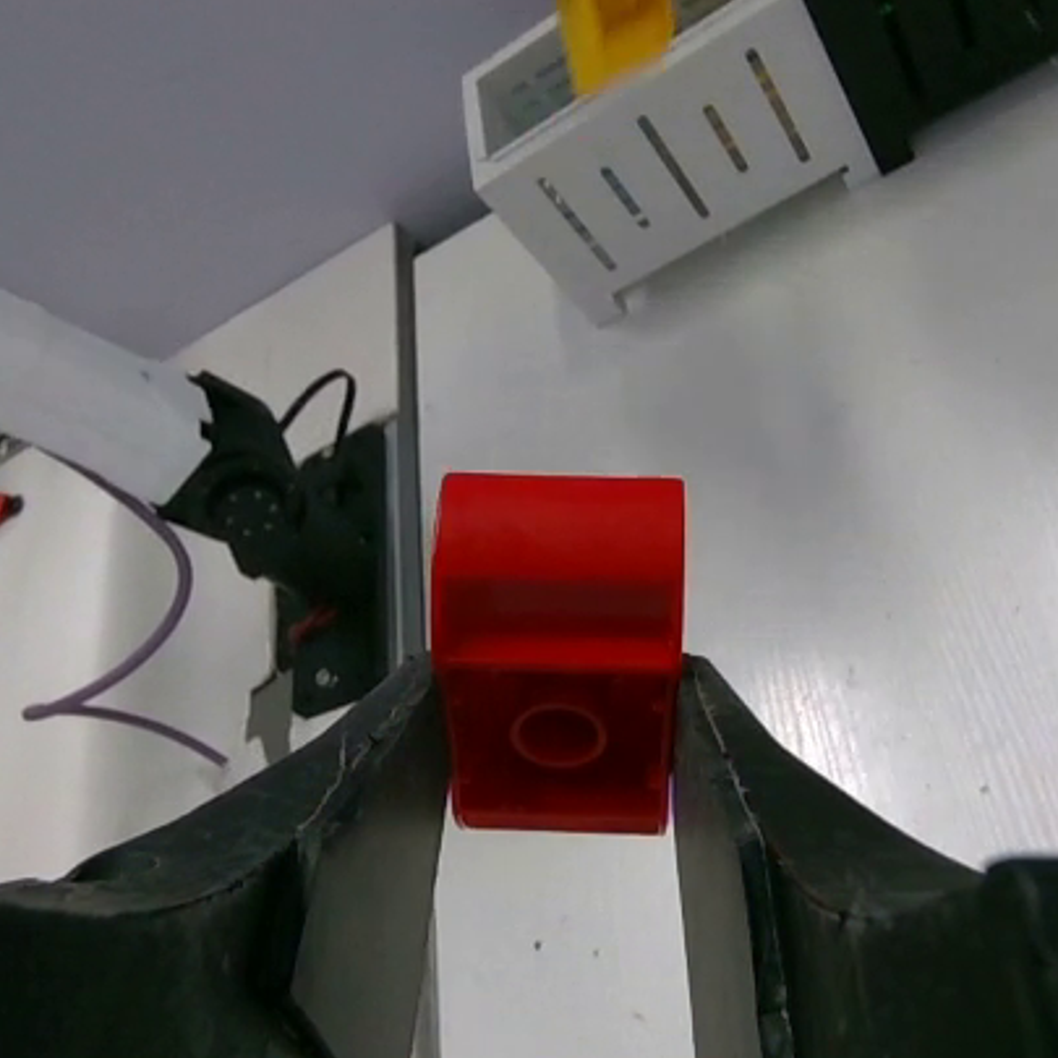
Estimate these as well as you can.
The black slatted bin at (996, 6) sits 49.4 centimetres from the camera.
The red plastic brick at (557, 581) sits 12.8 centimetres from the camera.
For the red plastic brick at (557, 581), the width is 3.2 centimetres.
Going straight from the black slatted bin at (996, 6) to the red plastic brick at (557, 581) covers 49.5 centimetres.
